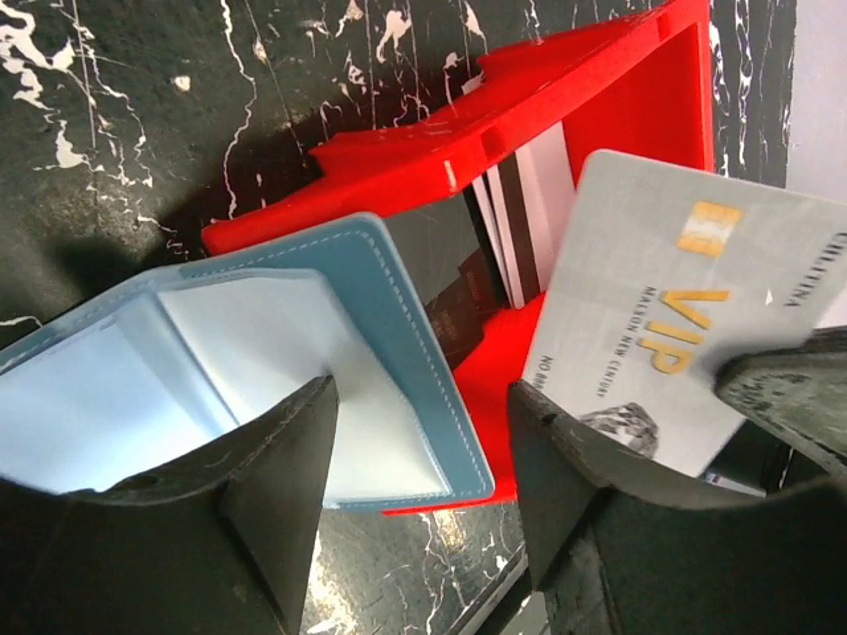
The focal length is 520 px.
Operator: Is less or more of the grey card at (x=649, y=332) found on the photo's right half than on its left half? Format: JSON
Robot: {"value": "more"}
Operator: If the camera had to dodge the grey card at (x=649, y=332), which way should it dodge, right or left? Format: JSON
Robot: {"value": "left"}
